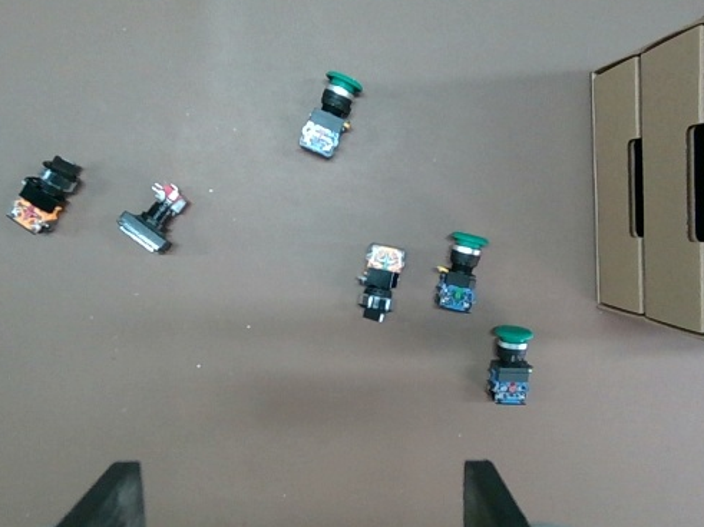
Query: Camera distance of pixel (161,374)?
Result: 57.1 cm
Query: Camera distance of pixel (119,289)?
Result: 56.1 cm
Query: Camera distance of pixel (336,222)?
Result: 57.0 cm
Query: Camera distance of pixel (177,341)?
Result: 57.0 cm
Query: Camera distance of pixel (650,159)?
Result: 48.6 cm
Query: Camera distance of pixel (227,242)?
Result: 56.4 cm
